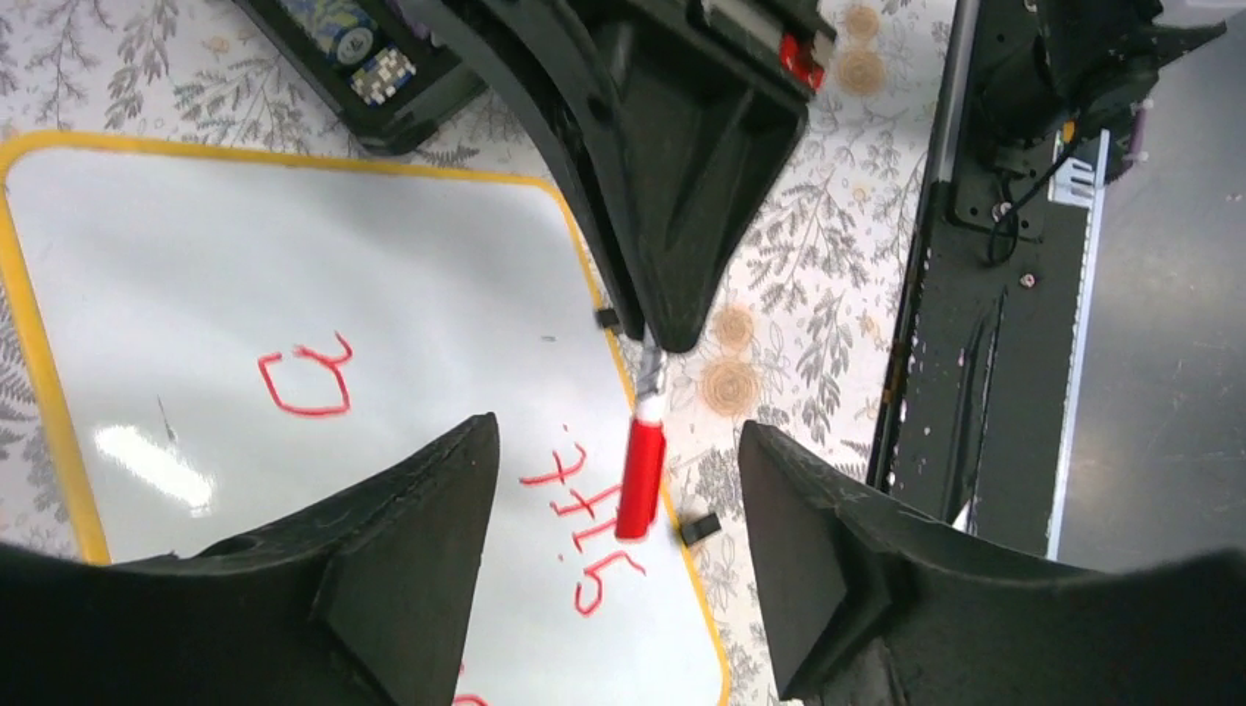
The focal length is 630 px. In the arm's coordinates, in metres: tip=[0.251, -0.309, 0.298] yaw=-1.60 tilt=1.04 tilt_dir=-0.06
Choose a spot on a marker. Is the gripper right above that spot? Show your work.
Marker: at (647, 440)
Spot straight below the gripper: (596, 453)
Offset right in the picture ≈ 0.013 m
Offset up in the picture ≈ 0.002 m
Picture right, in the arm's axes = (cos(yaw), sin(yaw)) = (cos(-1.60), sin(-1.60)) = (-0.029, -1.000)
Picture up, in the arm's axes = (-sin(yaw), cos(yaw)) = (1.000, -0.029)
Move = offset right · picture right + offset up · picture up = 0.013 · (-0.029, -1.000) + 0.002 · (1.000, -0.029) = (0.002, -0.013) m
Target = tip + move = (0.251, -0.309) + (0.002, -0.013) = (0.253, -0.322) m
Distance to move = √(0.002² + (-0.013)²) = 0.013 m
Lined up (within 0.02 m)? 0.013 < 0.02, so yes
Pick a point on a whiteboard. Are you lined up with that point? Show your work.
Whiteboard: at (282, 308)
Spot straight below the gripper: (596, 453)
Offset right in the picture ≈ -0.131 m
Offset up in the picture ≈ 0.056 m
Picture right, in the arm's axes = (cos(yaw), sin(yaw)) = (cos(-1.60), sin(-1.60)) = (-0.029, -1.000)
Picture up, in the arm's axes = (-sin(yaw), cos(yaw)) = (1.000, -0.029)
Move = offset right · picture right + offset up · picture up = -0.131 · (-0.029, -1.000) + 0.056 · (1.000, -0.029) = (0.060, 0.129) m
Target = tip + move = (0.251, -0.309) + (0.060, 0.129) = (0.311, -0.180) m
Distance to move = √(0.060² + 0.129²) = 0.142 m
Lined up (within 0.02 m)? 0.142 ≥ 0.02, so no
